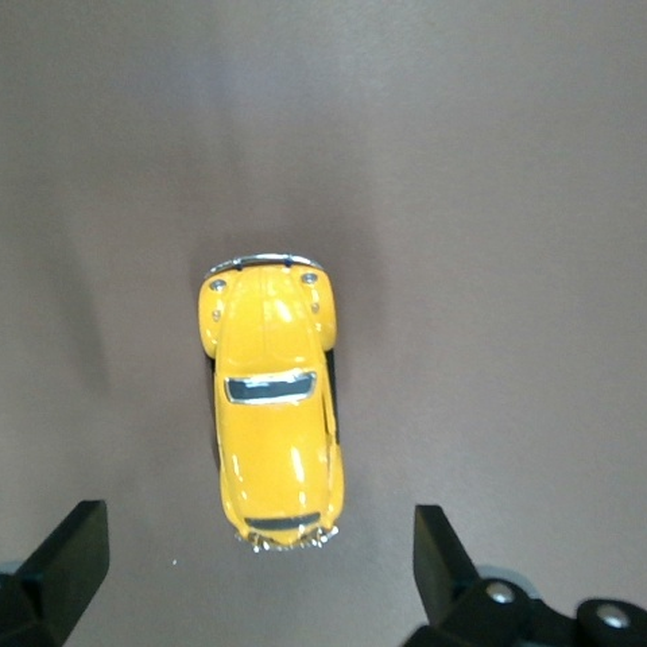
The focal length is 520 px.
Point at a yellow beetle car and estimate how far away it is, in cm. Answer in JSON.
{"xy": [264, 303], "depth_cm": 17.2}
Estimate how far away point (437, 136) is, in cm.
18.4
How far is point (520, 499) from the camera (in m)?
0.215
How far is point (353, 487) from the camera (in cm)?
21.2
